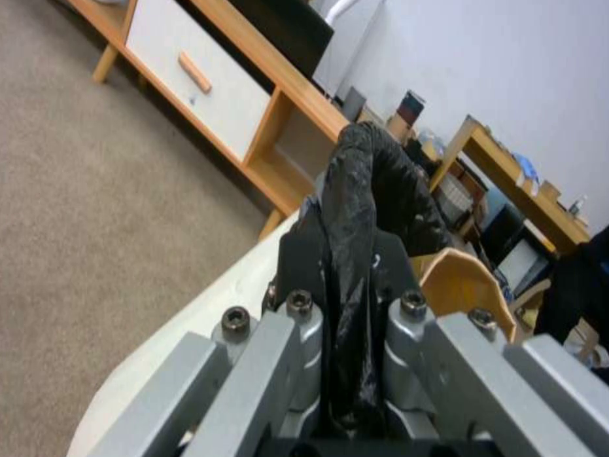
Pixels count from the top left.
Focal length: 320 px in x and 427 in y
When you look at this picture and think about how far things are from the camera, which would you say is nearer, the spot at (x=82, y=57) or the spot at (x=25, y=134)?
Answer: Looks like the spot at (x=25, y=134).
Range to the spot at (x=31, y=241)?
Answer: Somewhere near 0.628 m.
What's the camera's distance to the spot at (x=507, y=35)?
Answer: About 3.221 m.
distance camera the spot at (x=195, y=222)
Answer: The camera is 0.967 m from the spot at (x=195, y=222).
